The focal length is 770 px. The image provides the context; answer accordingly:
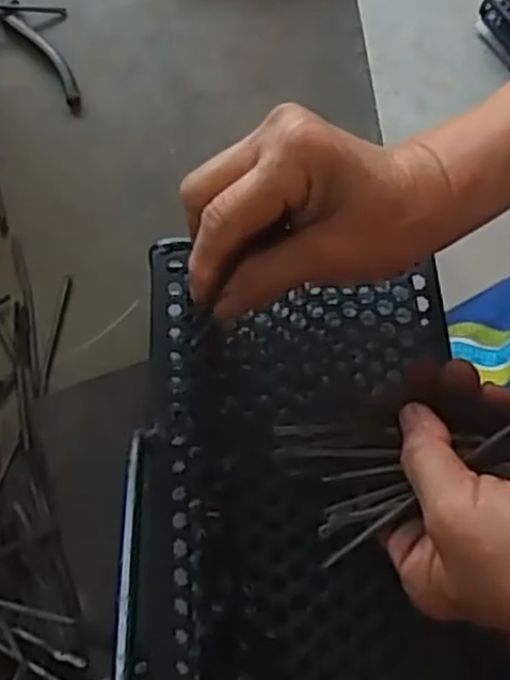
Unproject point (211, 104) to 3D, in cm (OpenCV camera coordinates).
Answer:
(-3.0, -16.4, 51.3)

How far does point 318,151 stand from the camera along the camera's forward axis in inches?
11.40

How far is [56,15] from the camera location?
52.5 cm

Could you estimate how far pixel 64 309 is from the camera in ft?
1.572

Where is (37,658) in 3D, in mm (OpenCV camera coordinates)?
(-114, 161, 432)

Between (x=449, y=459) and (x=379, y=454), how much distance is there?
0.141ft

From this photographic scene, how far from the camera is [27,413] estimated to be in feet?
1.527

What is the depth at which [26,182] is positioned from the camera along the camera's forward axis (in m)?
0.502

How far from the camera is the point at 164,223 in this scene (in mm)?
488

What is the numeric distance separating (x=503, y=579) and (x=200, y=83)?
0.371m

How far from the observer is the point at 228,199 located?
300 millimetres

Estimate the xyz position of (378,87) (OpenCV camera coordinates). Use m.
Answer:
(0.183, -0.378, 1.103)

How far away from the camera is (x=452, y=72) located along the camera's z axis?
1107 mm

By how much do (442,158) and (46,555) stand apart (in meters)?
0.300

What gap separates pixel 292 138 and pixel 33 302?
25.1cm

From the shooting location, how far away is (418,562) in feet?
1.043
